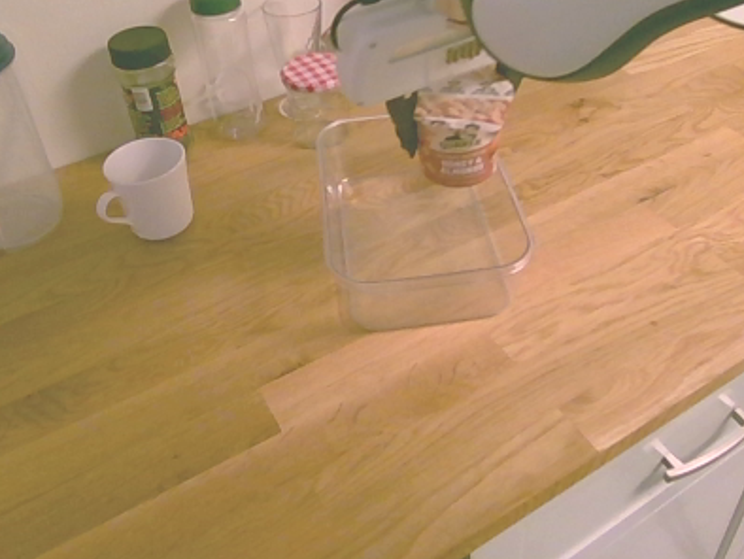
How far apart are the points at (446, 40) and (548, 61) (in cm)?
19.1
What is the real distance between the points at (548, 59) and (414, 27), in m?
0.17
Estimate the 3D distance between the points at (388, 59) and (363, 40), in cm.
3.3
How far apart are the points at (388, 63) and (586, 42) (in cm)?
21.1
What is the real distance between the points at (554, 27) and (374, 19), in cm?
19.2
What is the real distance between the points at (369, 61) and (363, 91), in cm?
3.0
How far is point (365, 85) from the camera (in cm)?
55.0
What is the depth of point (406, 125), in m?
0.62
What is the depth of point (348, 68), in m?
0.54
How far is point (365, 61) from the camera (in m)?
0.53
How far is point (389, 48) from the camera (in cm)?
53.0
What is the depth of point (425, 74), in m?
0.57
